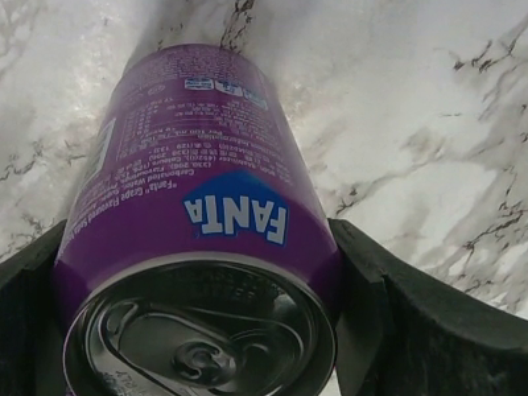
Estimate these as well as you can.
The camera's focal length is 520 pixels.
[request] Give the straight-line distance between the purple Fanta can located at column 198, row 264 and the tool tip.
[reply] 5.3 cm.
